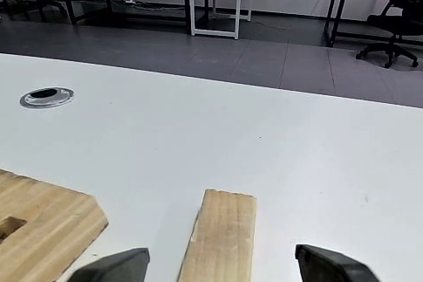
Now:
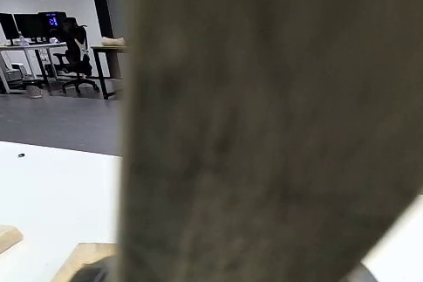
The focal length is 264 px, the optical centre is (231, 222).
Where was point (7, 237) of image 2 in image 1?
out of view
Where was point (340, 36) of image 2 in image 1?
out of view
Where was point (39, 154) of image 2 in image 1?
out of view
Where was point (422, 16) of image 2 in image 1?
out of view
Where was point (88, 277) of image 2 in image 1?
on the gripper
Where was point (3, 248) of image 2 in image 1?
out of view
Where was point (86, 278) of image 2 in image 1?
on the gripper
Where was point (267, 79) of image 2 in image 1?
out of view
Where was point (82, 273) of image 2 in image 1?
on the gripper
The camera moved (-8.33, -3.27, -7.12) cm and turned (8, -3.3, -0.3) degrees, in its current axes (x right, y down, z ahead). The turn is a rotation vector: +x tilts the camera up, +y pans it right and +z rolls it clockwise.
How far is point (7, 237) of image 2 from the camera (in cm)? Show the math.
Same point in image 1: out of view, so can't triangulate
Depth ≈ 29.4 cm
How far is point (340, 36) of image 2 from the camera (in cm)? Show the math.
Same point in image 1: out of view, so can't triangulate
Depth ≈ 3.6 cm
